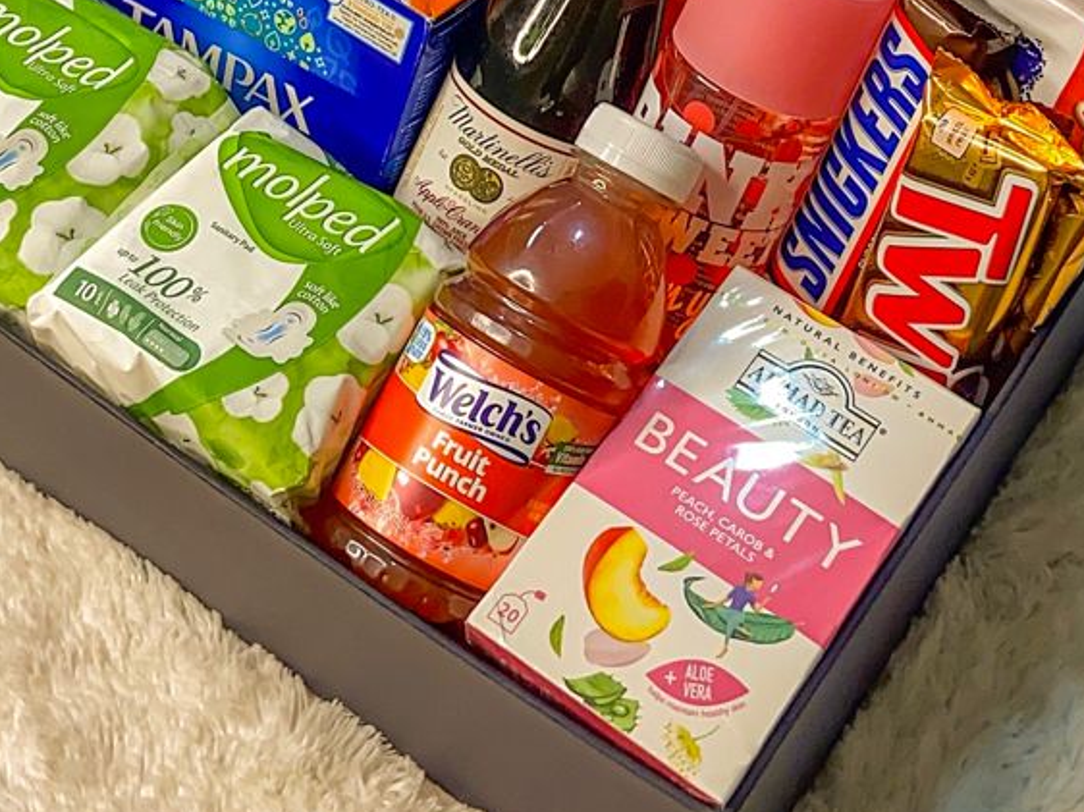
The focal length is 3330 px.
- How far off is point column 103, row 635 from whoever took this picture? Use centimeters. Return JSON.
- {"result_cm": 102.2}
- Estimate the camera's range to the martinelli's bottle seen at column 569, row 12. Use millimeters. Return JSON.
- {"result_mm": 1027}
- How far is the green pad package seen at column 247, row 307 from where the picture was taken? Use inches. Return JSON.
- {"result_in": 39.2}
